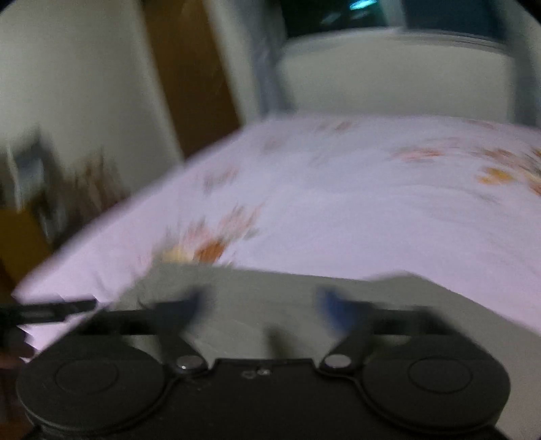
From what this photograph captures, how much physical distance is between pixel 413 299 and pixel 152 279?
291mm

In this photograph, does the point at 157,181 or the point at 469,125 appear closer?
the point at 469,125

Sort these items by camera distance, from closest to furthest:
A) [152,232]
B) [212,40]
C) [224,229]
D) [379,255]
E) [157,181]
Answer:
[379,255], [224,229], [152,232], [212,40], [157,181]

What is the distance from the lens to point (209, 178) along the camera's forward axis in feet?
2.094

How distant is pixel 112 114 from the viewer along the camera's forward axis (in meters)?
1.715

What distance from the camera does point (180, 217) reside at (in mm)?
489

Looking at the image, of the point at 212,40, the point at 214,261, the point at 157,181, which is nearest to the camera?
the point at 214,261

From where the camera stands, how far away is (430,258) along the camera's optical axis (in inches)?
9.68

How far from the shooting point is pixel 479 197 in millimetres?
305

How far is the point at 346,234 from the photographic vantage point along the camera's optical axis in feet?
1.061

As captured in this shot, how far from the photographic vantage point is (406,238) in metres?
0.284

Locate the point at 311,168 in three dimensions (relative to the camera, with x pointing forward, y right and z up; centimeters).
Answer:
(54.6, 9.8, 14.2)

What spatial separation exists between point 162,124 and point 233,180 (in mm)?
2042

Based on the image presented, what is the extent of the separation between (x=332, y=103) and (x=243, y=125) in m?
0.704

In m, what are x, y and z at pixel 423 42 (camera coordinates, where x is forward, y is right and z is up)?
(0.930, 0.895, 1.091)

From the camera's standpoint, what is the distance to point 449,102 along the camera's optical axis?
1042mm

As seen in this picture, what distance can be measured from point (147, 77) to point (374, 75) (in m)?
1.980

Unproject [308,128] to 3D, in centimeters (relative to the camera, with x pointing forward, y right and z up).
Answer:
(89.7, 15.4, 39.5)

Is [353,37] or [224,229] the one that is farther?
[353,37]

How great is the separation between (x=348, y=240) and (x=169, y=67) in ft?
7.315

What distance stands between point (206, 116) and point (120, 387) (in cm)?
212.8

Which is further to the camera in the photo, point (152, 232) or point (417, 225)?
point (152, 232)

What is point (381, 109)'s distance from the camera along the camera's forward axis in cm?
128.7
